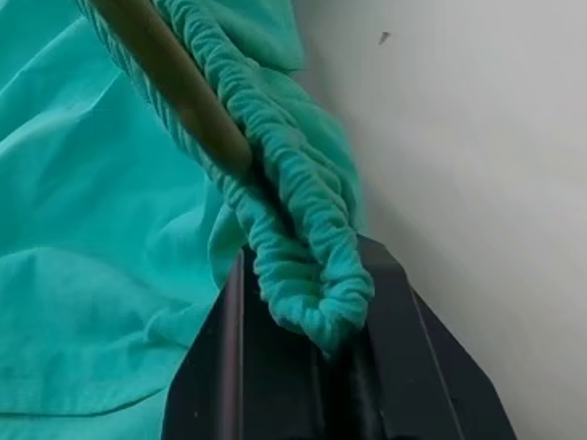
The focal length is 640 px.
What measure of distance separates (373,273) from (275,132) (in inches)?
0.77

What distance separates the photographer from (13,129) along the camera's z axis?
0.171 metres

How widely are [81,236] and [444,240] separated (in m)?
0.086

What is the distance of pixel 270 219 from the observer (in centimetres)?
7.2

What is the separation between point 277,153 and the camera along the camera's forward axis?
0.073 meters

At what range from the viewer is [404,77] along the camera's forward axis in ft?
0.597

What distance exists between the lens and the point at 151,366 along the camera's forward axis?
120mm

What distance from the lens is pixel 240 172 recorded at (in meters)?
0.073

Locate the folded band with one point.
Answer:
(314, 291)

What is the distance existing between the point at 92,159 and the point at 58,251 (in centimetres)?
2.6

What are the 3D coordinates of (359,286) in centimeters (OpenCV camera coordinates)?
(0.7, 0.7, 6.9)

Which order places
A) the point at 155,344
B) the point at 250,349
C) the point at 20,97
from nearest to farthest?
the point at 250,349, the point at 155,344, the point at 20,97

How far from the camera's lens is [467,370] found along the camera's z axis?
0.067 meters

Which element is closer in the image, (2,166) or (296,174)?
(296,174)

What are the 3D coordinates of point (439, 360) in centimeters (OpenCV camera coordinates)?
(1.5, 1.4, 6.7)

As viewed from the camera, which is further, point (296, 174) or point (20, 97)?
point (20, 97)

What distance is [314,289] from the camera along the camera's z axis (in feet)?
0.226
